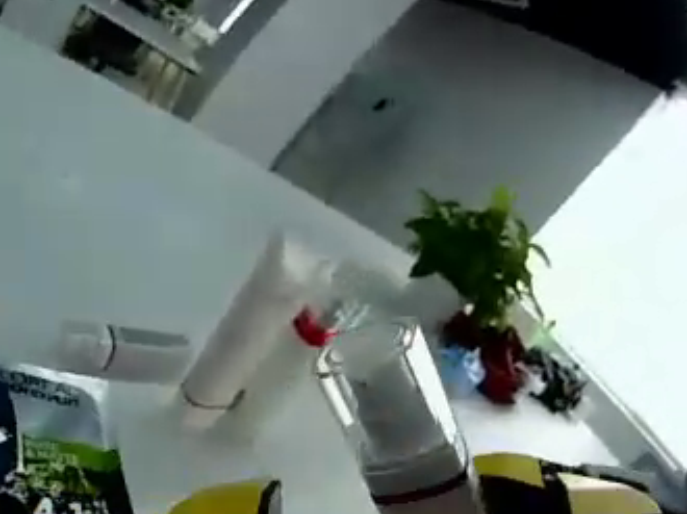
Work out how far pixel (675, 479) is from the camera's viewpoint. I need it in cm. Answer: About 13.8 centimeters.
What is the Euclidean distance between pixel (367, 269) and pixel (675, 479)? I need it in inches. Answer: About 39.4 inches.
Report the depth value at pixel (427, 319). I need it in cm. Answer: About 104.4 centimeters.
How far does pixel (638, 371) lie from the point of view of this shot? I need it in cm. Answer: About 179.7 centimeters.
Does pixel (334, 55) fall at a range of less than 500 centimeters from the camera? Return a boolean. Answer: True
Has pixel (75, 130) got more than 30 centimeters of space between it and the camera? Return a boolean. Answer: True
